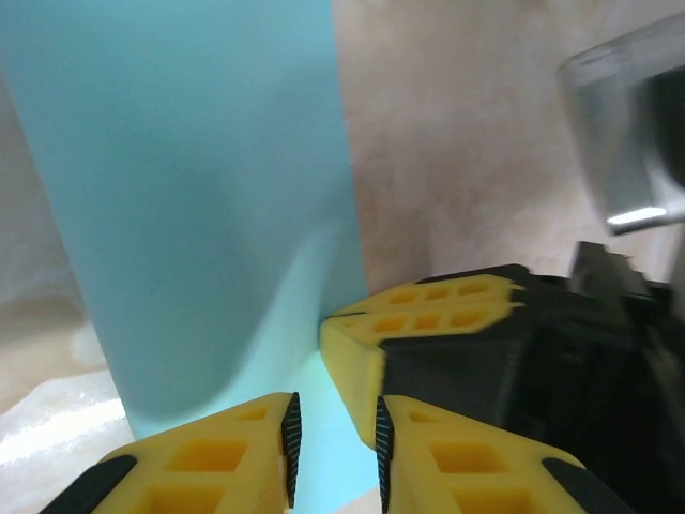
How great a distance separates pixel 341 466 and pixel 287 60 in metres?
0.152

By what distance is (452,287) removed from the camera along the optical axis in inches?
5.43

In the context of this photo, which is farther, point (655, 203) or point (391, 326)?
point (391, 326)

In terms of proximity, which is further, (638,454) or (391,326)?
(391,326)

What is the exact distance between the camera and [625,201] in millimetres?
91

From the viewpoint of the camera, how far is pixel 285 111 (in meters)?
0.125

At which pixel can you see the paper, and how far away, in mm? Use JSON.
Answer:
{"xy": [193, 193], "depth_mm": 117}

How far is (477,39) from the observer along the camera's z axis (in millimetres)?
157

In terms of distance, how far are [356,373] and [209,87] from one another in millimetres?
89

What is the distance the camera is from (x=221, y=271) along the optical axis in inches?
4.98

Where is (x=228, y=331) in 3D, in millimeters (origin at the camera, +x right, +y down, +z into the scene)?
(-34, 22, 132)

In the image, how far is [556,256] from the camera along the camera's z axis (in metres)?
0.217

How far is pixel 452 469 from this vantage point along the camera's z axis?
71 millimetres

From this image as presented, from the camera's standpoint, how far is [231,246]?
126mm

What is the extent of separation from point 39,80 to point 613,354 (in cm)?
14.3

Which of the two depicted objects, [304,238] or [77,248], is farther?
[304,238]

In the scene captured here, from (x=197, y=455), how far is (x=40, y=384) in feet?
0.213

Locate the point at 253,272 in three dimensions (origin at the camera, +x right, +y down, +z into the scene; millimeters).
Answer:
(-26, 4, 132)
